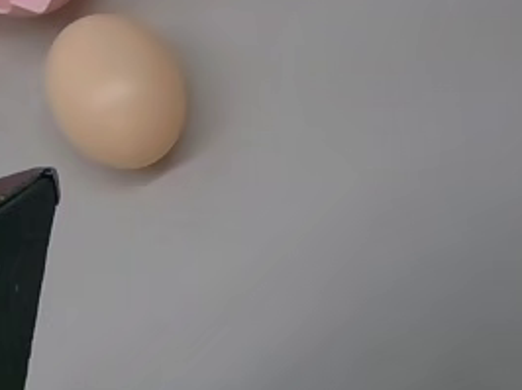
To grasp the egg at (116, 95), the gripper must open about 3.8 centimeters.
